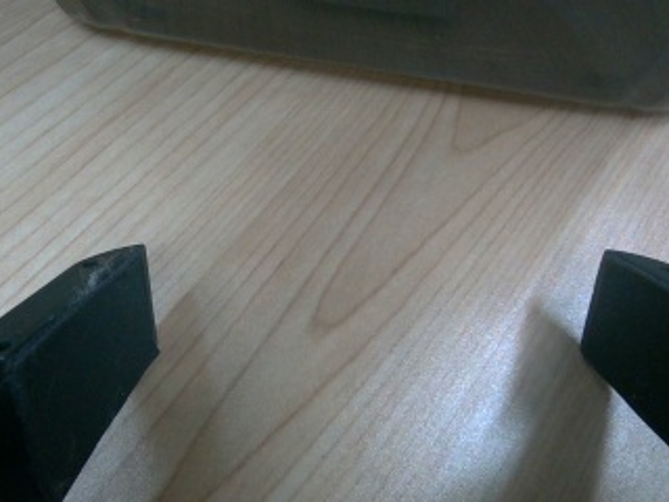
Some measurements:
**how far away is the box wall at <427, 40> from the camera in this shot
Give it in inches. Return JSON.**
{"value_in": 5}

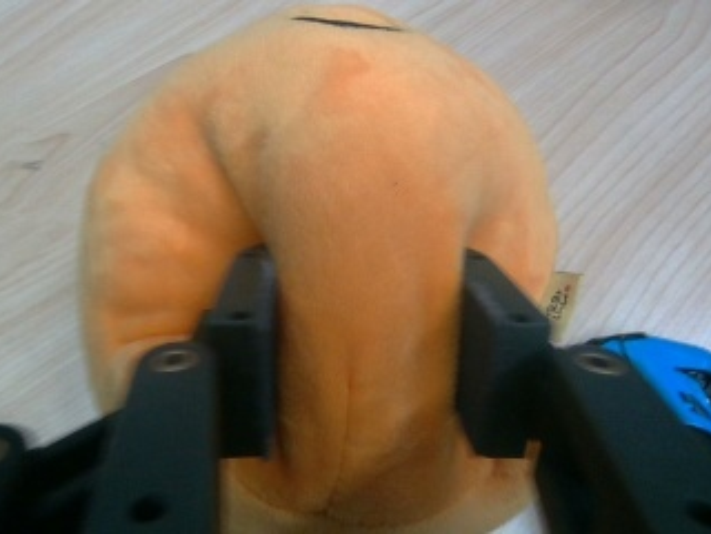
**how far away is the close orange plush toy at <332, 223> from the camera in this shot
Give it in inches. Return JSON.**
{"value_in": 3}

